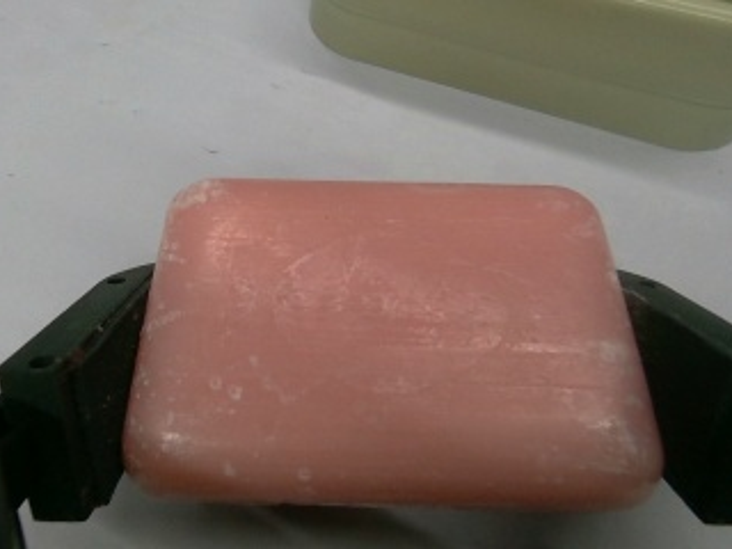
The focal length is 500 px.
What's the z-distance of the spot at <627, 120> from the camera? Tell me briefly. 129 mm, roughly.
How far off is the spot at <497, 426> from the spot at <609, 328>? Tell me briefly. 22 mm or so.
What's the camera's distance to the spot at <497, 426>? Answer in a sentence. The camera is 63 mm from the spot at <497, 426>.
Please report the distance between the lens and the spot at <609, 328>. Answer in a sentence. It's 70 mm away.
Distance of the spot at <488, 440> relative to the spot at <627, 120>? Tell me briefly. Somewhere around 102 mm.
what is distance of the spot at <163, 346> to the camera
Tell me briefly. Somewhere near 66 mm.
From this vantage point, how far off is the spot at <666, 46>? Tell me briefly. Around 113 mm.
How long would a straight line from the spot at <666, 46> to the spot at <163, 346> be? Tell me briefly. 120 mm
